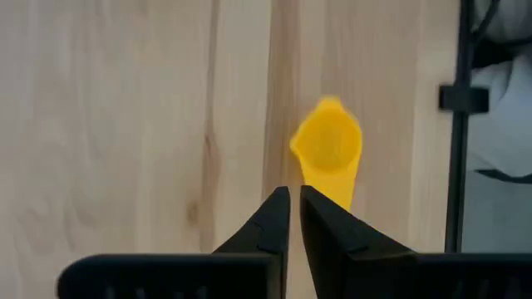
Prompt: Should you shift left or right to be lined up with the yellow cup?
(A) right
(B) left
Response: (A) right

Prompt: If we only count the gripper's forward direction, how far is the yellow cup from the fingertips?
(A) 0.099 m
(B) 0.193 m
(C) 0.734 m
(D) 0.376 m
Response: (A) 0.099 m

